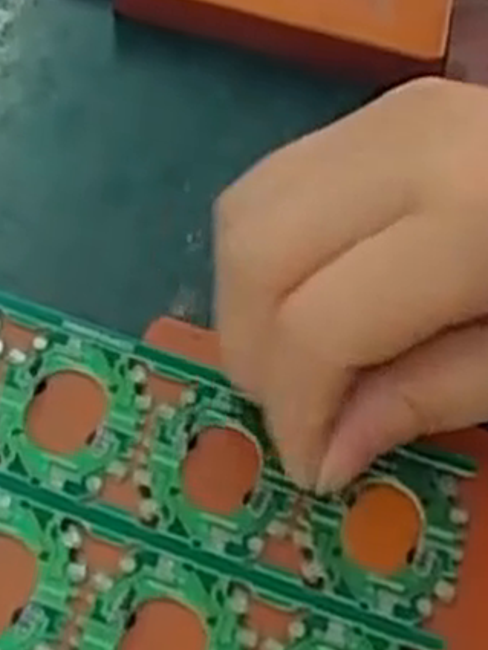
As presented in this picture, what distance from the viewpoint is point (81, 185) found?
30.9 cm

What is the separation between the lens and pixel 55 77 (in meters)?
0.33

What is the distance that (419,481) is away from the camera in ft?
0.87

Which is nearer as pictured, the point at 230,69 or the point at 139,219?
the point at 139,219

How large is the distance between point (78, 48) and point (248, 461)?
0.457 ft

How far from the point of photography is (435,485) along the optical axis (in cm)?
26.6

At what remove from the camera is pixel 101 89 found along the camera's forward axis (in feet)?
1.08

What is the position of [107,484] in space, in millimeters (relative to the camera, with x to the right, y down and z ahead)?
(-28, 32, 253)

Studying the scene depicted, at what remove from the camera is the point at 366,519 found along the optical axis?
0.848 feet

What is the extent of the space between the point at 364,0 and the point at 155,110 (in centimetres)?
7.2

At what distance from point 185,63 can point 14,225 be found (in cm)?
7.6

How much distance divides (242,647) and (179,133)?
13.9 centimetres

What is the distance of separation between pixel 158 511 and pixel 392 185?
80mm

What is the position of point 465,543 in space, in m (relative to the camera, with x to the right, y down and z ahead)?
(0.044, 0.043, 0.259)

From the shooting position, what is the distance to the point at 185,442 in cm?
25.9

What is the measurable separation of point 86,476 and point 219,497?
0.03 m

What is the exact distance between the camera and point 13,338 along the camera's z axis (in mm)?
266

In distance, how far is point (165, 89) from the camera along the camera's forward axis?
33.5 cm

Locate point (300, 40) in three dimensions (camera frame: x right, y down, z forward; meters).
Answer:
(0.016, -0.079, 0.337)
